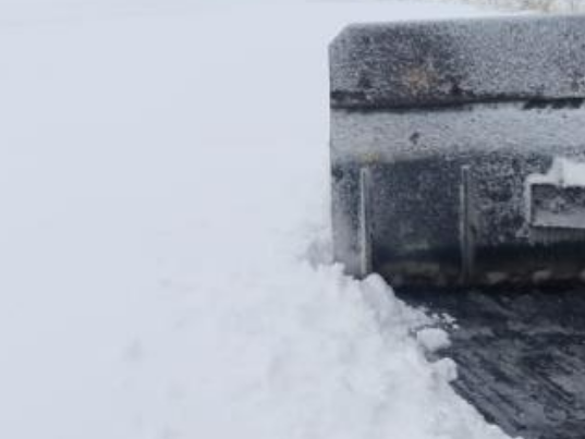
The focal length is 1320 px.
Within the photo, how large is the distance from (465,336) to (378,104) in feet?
2.34

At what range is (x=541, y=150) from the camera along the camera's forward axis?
12.2ft

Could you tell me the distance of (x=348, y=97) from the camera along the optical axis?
3.74 metres

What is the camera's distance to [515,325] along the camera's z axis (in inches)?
141

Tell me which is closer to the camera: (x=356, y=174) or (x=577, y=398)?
(x=577, y=398)

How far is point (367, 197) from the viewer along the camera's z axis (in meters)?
3.78

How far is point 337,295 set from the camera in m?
3.63

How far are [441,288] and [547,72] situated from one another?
0.70 metres

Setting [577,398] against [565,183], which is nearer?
[577,398]

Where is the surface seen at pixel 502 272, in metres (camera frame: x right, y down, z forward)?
(0.61, 0.16, 3.82)

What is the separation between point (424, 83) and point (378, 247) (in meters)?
0.49

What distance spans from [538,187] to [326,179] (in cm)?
116

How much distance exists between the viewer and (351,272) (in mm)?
3813

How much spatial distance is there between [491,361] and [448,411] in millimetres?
401

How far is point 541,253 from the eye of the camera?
381 cm

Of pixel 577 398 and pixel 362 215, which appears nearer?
pixel 577 398

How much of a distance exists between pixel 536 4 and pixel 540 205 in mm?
6047

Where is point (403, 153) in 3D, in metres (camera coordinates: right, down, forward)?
(0.32, -0.19, 3.76)

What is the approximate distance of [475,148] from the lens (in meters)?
3.75

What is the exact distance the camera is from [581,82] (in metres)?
3.70

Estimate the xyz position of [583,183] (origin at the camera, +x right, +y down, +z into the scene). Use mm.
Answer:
(825, -102, 3705)
